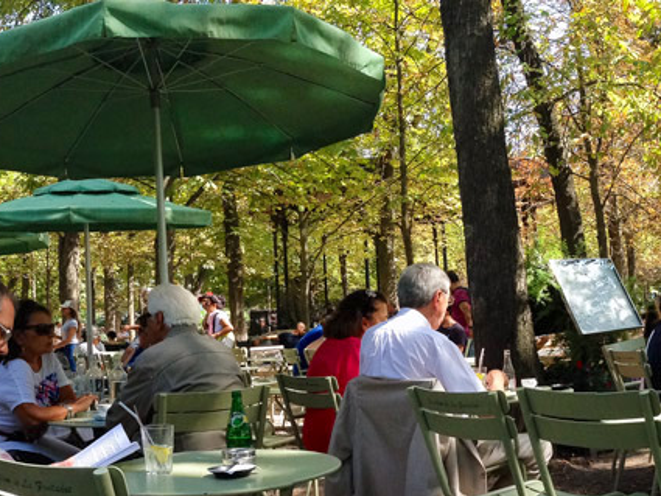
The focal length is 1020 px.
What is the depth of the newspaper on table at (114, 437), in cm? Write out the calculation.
Edge pixels: (129, 407), (75, 467)
Actual size ≈ 26.9 cm
Size in pixels = √((129 − 75)² + (467 − 407)²) = 81 px
Distance = focal length × actual size ÷ size in pixels = 1020 × 26.9 ÷ 81 = 338.7 cm
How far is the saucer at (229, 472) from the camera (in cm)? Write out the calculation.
Edge pixels: (208, 470), (256, 467)
Actual size ≈ 17.2 cm
Size in pixels = √((256 − 208)² + (470 − 467)²) = 48 px
Distance = focal length × actual size ÷ size in pixels = 1020 × 17.2 ÷ 48 = 365.5 cm
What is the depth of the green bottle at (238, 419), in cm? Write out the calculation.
Edge pixels: (238, 390), (239, 448)
Actual size ≈ 26.4 cm
Size in pixels = √((239 − 238)² + (448 − 390)²) = 58 px
Distance = focal length × actual size ÷ size in pixels = 1020 × 26.4 ÷ 58 = 464.3 cm
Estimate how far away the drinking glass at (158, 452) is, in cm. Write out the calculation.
Edge pixels: (158, 423), (158, 474)
Actual size ≈ 18.6 cm
Size in pixels = 474 − 423 = 51 px
Distance = focal length × actual size ÷ size in pixels = 1020 × 18.6 ÷ 51 = 372.0 cm
